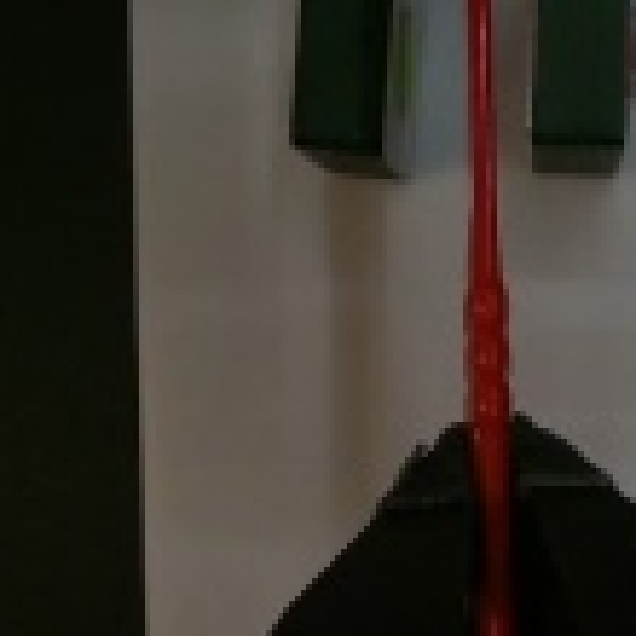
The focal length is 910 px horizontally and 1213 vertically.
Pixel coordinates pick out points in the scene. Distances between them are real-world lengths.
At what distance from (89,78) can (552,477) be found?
0.195m

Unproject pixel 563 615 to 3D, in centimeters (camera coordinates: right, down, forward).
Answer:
(2.3, 2.1, 8.4)

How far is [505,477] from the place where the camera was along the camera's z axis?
0.114m

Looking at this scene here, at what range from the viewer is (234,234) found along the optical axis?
0.255 metres

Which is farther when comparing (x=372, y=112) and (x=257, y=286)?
(x=257, y=286)

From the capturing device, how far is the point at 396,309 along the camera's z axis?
0.793 ft

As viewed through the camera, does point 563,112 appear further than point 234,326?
No

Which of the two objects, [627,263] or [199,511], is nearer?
[627,263]

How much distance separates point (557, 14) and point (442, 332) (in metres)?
0.072

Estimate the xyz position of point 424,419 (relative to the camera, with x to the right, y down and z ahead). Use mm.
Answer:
(29, 20, 238)

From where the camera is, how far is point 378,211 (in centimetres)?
24.4

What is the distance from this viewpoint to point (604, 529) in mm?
95

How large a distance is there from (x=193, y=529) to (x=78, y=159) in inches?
3.36

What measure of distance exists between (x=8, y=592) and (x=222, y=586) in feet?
0.213

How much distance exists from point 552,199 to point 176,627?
13.5cm

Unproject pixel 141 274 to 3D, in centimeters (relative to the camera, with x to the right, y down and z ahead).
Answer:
(-4.8, -0.9, 26.3)

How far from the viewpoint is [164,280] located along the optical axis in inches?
10.26

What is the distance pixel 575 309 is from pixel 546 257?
13mm

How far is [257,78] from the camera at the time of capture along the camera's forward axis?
255mm

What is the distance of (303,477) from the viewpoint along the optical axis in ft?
0.812

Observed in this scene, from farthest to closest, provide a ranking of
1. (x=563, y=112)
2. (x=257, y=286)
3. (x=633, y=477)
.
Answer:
(x=257, y=286) → (x=633, y=477) → (x=563, y=112)

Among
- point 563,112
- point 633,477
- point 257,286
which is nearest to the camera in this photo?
point 563,112

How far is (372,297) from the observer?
24.3 cm
